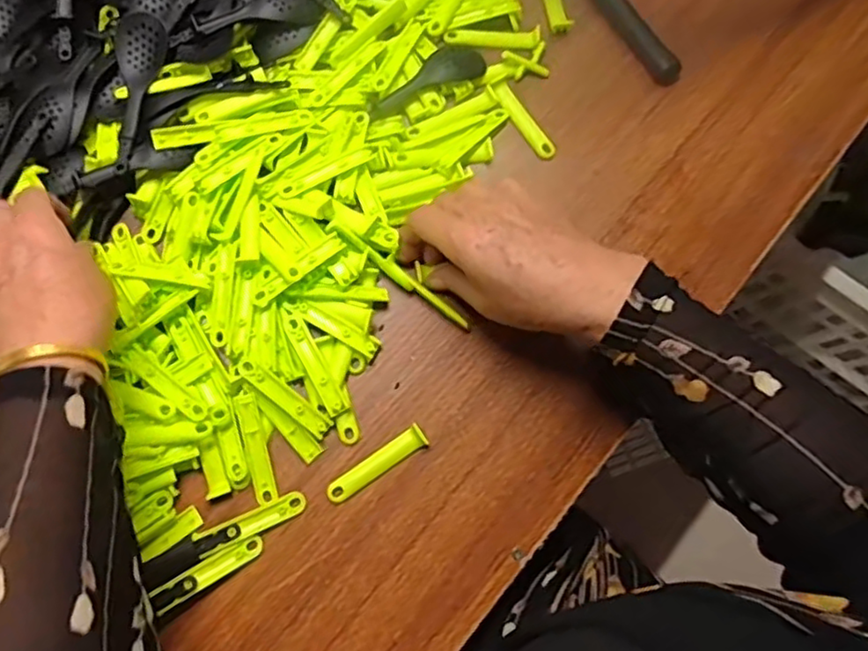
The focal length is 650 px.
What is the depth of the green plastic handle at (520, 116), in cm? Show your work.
Endpoints: (494, 84), (551, 158)
Real span ≈ 7.4 cm
Apparent span = sqrt((551 - 494)^2 + (158 - 84)^2) = 93 px
Depth = focal length * real span / apparent span = 650 * 7.4 / 93 = 51.7 cm
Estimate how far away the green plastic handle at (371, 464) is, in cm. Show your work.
Endpoints: (329, 500), (424, 432)
Real span ≈ 7.9 cm
Apparent span = sqrt((424 - 329)^2 + (500 - 432)^2) = 117 px
Depth = focal length * real span / apparent span = 650 * 7.9 / 117 = 43.9 cm
